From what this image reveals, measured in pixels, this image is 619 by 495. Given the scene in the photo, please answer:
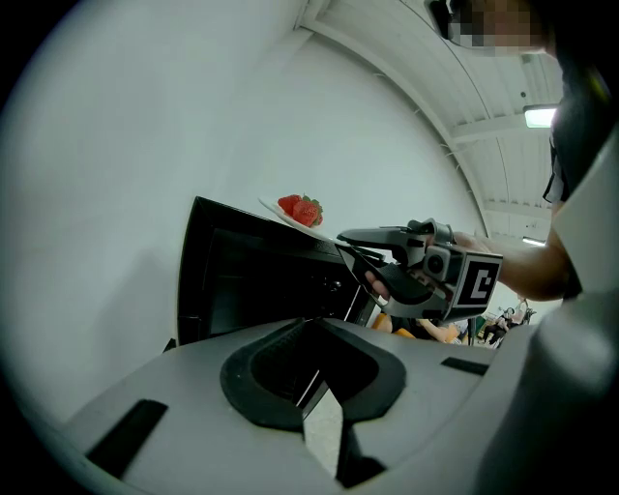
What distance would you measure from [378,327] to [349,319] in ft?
3.897

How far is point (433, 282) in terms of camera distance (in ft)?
0.393

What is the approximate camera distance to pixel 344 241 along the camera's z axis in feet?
0.583

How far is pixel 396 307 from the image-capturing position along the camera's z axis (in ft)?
0.403

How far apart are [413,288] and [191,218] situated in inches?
8.41

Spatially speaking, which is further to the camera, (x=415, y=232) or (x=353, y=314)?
(x=353, y=314)

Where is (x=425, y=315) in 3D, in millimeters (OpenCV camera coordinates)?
(110, 66, 110)

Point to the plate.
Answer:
[282, 216]

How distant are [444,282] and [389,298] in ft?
0.201

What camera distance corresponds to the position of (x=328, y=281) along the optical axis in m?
0.371

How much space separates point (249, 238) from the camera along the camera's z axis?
0.140 meters

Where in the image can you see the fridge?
[251, 281]

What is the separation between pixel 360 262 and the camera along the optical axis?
0.172m

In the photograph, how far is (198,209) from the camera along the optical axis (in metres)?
0.101

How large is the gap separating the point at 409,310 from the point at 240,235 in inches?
7.00

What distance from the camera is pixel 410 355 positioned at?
4.5 cm

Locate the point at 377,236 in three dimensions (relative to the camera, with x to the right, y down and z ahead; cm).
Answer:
(8.1, -1.3, 16.4)
